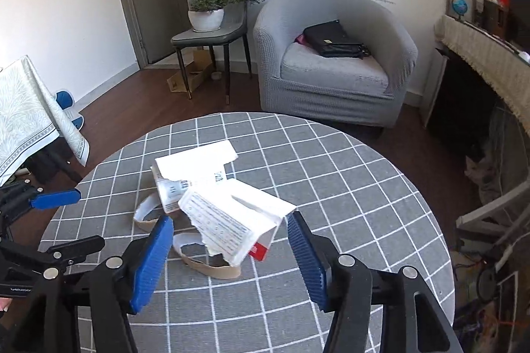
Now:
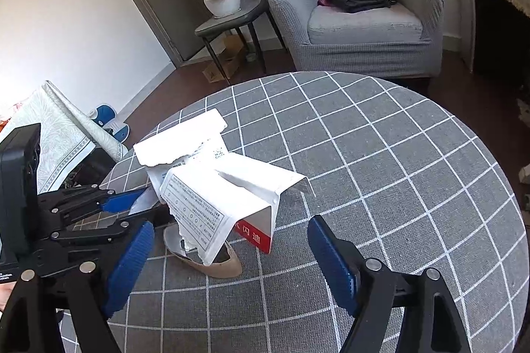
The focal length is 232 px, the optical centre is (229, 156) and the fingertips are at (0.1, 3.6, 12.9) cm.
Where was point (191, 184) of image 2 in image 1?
[212, 202]
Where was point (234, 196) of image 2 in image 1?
[252, 216]
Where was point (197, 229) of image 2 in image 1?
[223, 239]
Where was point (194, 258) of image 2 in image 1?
[213, 261]
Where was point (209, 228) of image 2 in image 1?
[236, 239]
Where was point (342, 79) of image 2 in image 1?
[318, 129]
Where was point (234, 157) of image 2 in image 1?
[237, 184]
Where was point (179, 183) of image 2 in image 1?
[203, 200]
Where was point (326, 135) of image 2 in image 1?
[304, 175]
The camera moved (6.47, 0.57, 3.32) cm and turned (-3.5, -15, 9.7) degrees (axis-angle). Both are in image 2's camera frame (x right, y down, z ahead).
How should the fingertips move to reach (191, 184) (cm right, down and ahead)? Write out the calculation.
In image 1: (212, 202)
Lens distortion: small
Corrected for the turn = (212, 202) rotated by (3.5, 15, -9.7) degrees = (280, 185)
Disparity in x = 280 - 191 = 89 px
Pixels from centre = 280 - 229 = 51 px
Depth = (focal length * move right - pixels from centre * move ahead) / disparity = (232 * 6.47 - 51 * 3.32) / 89 = (1501.04 - 169.32) / 89 = 1331.72 / 89 = 15.0 cm
Right of the camera = (x - centre x) * depth / focal length = (191 - 229) * 15.0 / 232 = -2.5 cm
Down from the camera = (y - centre y) * depth / focal length = (184 - 156) * 15.0 / 232 = 1.8 cm
Offset = (right, down, depth) - fingertips = (-2.5, 1.8, 15.0) - (0.1, 3.6, 12.9) = (-2.6, -1.8, 2.1) cm
Between the fingers? no
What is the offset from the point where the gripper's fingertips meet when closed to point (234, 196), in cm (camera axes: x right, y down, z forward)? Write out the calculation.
In image 1: (252, 216)
Lens distortion: small
Corrected for the turn = (252, 216) rotated by (3.5, 15, -9.7) degrees = (325, 194)
Disparity in x = 325 - 234 = 91 px
Pixels from centre = 325 - 229 = 96 px
Depth = (focal length * move right - pixels from centre * move ahead) / disparity = (232 * 6.47 - 96 * 3.32) / 91 = (1501.04 - 318.72) / 91 = 1182.32 / 91 = 13.0 cm
Right of the camera = (x - centre x) * depth / focal length = (234 - 229) * 13.0 / 232 = 0.3 cm
Down from the camera = (y - centre y) * depth / focal length = (196 - 156) * 13.0 / 232 = 2.2 cm
Offset = (right, down, depth) - fingertips = (0.3, 2.2, 13.0) - (0.1, 3.6, 12.9) = (0.2, -1.4, 0.1) cm
Between the fingers? maybe
